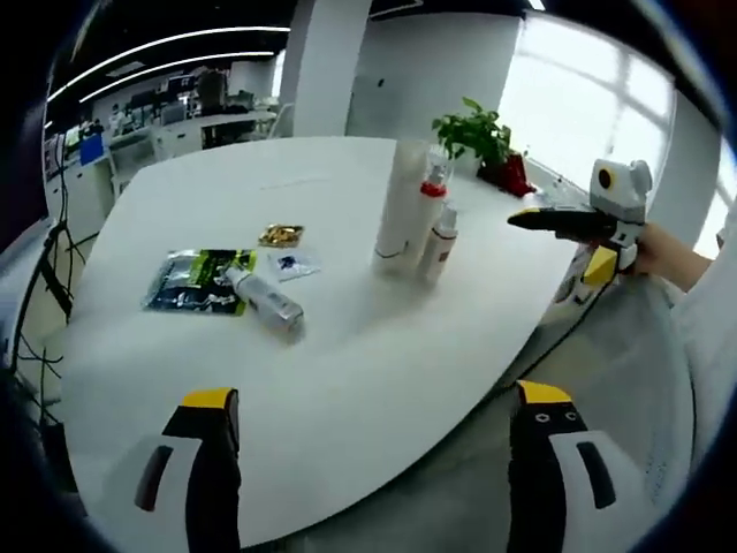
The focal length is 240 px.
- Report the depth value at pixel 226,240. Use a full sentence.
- Along the camera's viewing axis, pixel 226,240 is 0.340 m out.
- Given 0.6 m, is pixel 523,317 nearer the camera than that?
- Yes
